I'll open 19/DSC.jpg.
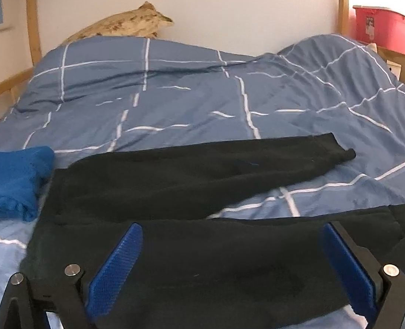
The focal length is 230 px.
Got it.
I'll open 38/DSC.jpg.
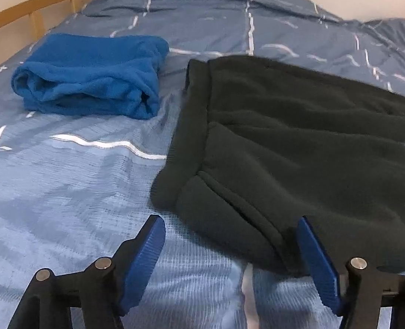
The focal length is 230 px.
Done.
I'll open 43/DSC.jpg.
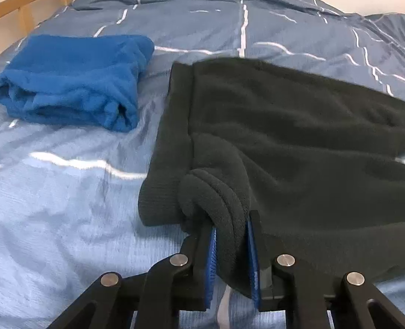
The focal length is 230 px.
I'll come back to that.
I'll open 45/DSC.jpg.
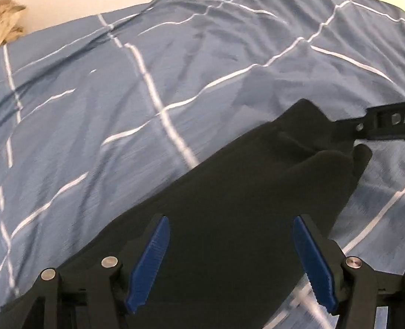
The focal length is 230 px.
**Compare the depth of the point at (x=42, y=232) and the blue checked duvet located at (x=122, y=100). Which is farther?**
The blue checked duvet located at (x=122, y=100)

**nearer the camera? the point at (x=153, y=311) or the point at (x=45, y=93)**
The point at (x=153, y=311)

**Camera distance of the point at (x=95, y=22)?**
Approx. 0.573 m

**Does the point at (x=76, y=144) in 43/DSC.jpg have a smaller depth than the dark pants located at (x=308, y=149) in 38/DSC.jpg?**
Nope

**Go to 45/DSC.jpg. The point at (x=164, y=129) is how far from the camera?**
Approx. 0.294 m

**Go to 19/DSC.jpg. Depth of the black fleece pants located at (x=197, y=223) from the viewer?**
Approx. 0.258 m

